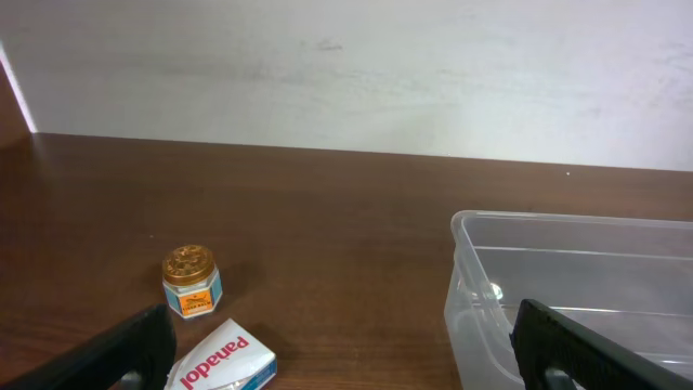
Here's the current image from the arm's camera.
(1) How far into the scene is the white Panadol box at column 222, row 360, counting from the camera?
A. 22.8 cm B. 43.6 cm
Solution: A
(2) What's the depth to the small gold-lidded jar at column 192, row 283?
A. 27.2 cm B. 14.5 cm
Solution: A
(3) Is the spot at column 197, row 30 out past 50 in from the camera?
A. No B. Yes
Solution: A
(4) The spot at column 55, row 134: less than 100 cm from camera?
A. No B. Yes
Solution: B
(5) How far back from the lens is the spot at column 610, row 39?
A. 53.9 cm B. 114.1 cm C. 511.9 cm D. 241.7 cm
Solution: A
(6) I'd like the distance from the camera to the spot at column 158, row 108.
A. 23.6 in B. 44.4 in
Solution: A
